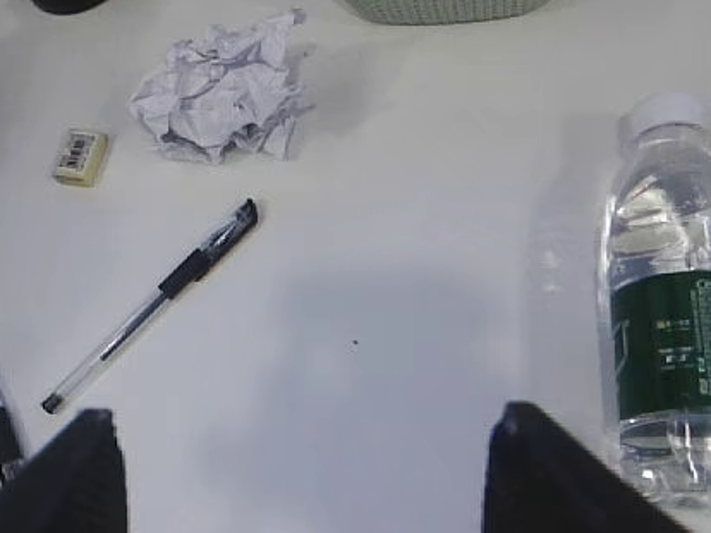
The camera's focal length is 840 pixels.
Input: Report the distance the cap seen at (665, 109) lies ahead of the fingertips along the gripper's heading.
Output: around 10.5in
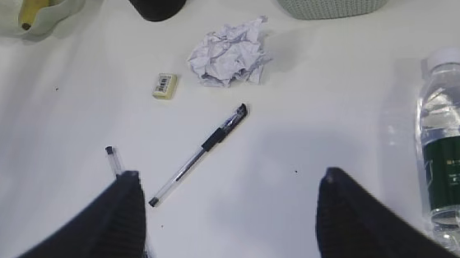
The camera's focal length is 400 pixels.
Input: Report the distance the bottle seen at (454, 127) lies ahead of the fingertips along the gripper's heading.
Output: around 7.3in
